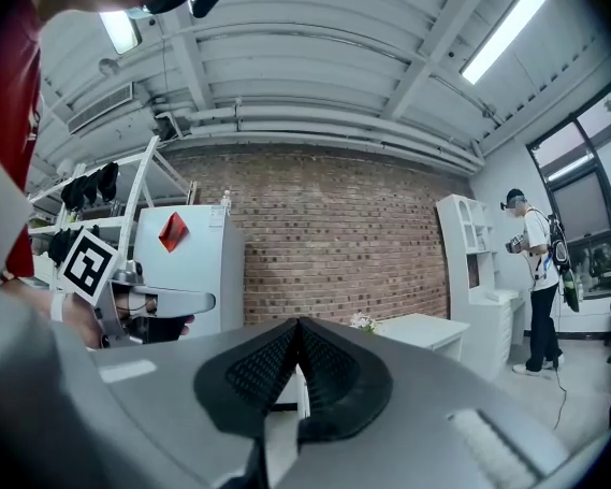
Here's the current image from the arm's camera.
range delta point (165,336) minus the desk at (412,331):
-0.8 m
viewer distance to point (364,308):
1.3 m
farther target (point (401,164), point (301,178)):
point (401,164)
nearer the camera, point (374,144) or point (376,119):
point (376,119)
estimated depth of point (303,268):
1.3 m
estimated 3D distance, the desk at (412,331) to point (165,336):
1.3 m
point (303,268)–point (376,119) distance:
1.5 m
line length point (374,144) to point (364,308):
1.6 m
